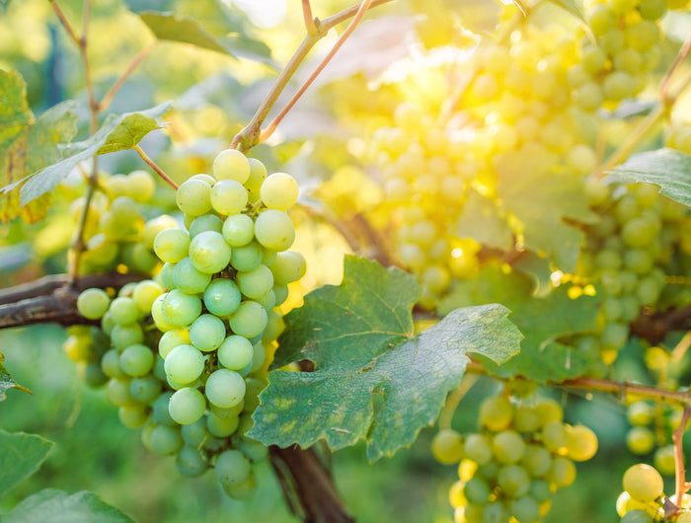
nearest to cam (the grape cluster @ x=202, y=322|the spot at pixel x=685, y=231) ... The grape cluster @ x=202, y=322
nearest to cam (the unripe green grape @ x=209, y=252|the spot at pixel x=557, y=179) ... The unripe green grape @ x=209, y=252
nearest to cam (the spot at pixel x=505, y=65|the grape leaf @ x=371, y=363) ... The grape leaf @ x=371, y=363
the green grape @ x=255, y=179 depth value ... 27 centimeters
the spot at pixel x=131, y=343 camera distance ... 30 centimeters
